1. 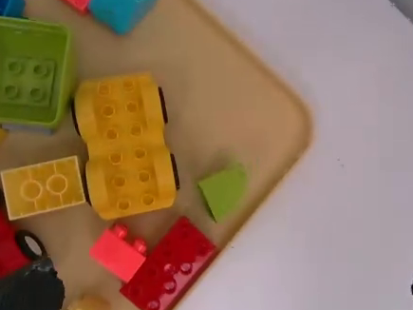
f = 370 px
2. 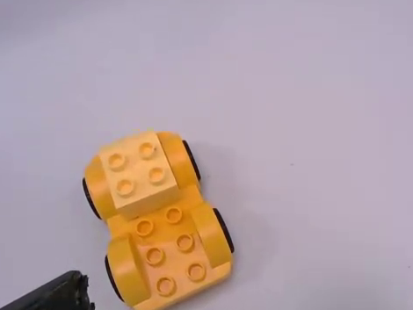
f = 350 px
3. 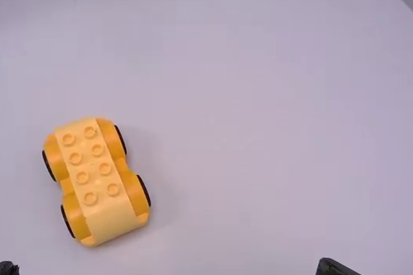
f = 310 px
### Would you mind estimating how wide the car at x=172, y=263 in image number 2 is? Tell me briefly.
Just about 52 mm.

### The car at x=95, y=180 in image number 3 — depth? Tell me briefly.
Roughly 205 mm from the viewpoint.

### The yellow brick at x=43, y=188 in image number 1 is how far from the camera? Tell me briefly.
The depth is 242 mm.

